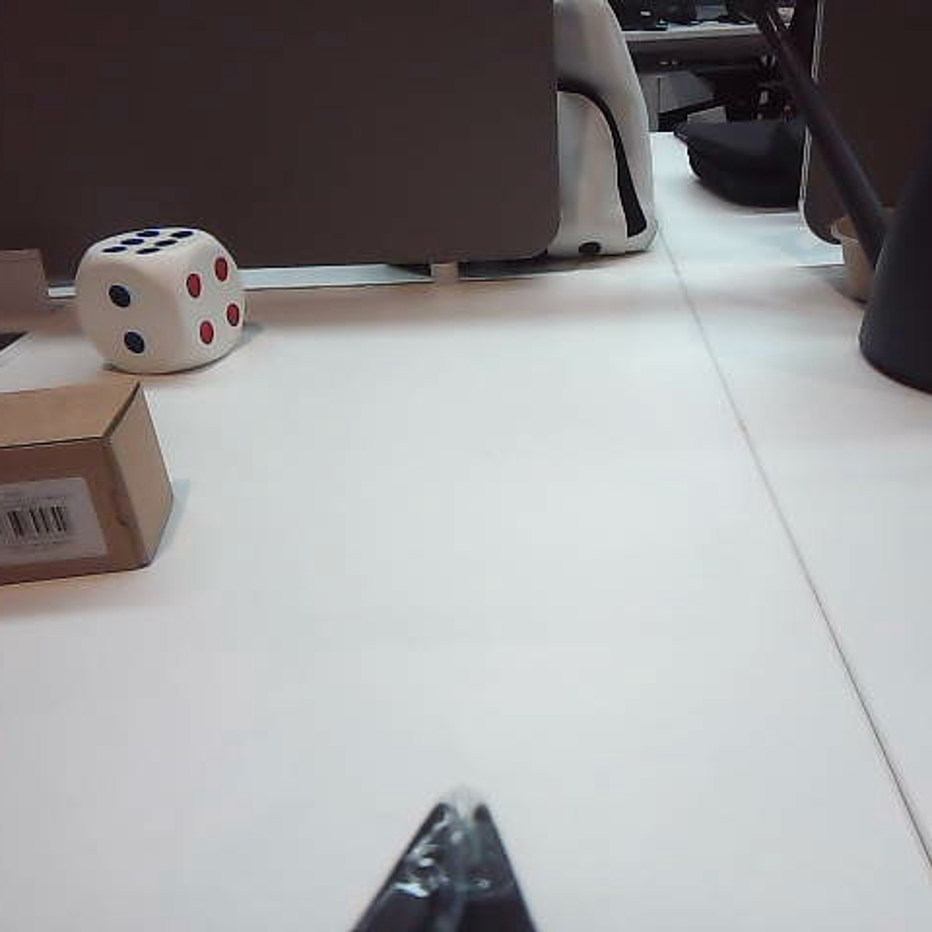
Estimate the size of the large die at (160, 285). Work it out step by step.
Real span ≈ 10.4 cm
Opposite edges: (160, 228), (160, 371)
Span in pixels = 371 − 228 = 143 px
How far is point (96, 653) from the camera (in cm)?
35.5
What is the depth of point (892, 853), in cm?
26.3
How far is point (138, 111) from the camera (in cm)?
69.1
